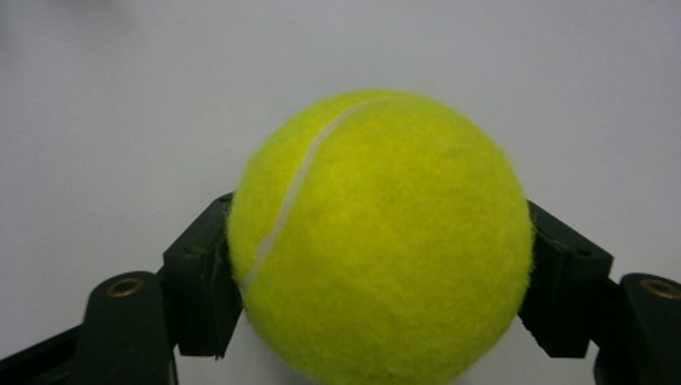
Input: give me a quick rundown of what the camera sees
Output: A fuzzy yellow-green ball with a pale curved seam sits between two dark gripper fingers. The background is a plain, light grey surface with nothing else clearly on it.
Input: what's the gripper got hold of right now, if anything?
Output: a tennis ball
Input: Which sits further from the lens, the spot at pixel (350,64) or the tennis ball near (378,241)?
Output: The spot at pixel (350,64)
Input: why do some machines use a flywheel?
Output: A flywheel stores rotational energy, which helps keep the machine's speed steady.
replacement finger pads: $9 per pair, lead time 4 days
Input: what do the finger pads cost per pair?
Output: $9
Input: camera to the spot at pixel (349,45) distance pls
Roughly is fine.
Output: Approx. 176 mm
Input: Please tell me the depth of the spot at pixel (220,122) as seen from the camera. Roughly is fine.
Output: Approx. 156 mm
